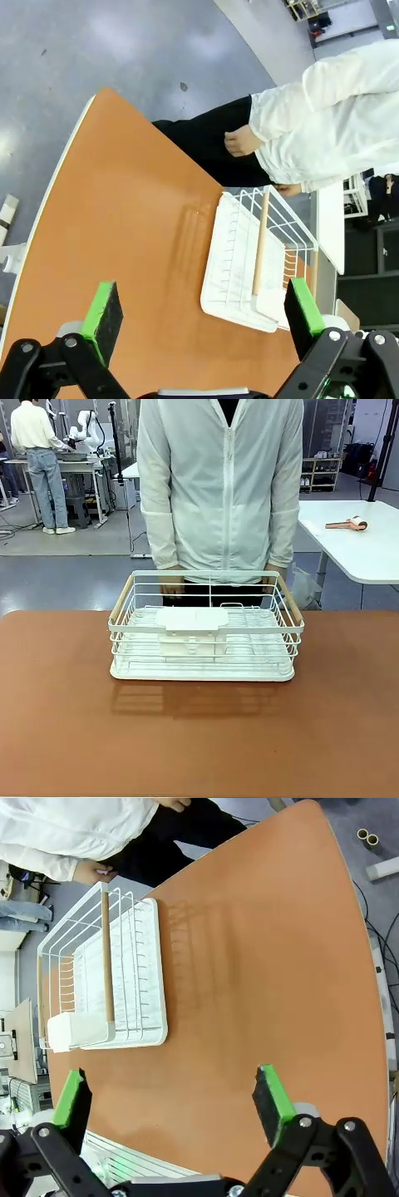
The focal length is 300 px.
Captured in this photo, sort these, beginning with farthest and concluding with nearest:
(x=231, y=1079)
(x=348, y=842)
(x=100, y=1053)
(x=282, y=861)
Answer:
(x=348, y=842) → (x=100, y=1053) → (x=231, y=1079) → (x=282, y=861)

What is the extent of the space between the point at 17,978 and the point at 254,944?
504.1 centimetres

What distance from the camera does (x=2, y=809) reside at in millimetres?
500

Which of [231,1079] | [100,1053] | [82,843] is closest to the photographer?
[231,1079]

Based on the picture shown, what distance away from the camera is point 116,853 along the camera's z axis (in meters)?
0.772

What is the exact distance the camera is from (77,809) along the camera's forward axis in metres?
0.568

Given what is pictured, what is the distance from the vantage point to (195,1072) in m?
0.533

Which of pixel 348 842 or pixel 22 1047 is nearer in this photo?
pixel 348 842

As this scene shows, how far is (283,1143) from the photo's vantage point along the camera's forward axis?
86 mm

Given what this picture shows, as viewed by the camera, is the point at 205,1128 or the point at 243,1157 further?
the point at 205,1128

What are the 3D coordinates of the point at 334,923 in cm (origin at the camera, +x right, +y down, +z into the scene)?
(18.2, -10.0, 36.7)

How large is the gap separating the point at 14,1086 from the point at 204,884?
2372 mm

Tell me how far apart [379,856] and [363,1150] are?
130.4 cm

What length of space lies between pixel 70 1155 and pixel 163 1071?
0.530 meters

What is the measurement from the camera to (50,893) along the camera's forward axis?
354.2 centimetres

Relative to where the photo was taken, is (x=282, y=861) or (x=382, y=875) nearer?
(x=282, y=861)

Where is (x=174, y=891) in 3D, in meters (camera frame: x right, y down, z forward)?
(-0.050, -0.220, 0.596)

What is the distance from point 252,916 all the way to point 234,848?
0.455 feet

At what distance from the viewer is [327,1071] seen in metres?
0.367

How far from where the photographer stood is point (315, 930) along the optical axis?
1.268 feet

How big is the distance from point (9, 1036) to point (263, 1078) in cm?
254.3

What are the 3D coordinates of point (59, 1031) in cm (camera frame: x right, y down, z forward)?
(-31.5, 7.5, 62.3)

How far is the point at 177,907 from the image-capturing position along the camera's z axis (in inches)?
23.06
